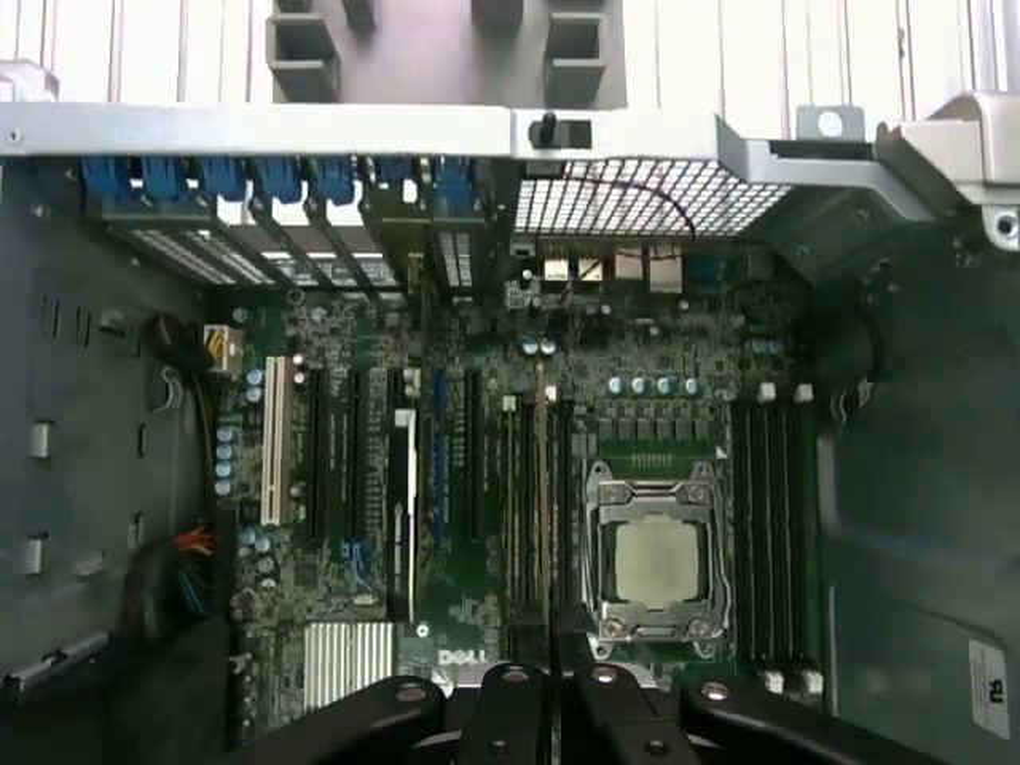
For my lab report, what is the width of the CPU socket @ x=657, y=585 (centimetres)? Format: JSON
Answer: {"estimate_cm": 7.1}
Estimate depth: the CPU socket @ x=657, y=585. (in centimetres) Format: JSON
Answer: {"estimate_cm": 32.6}
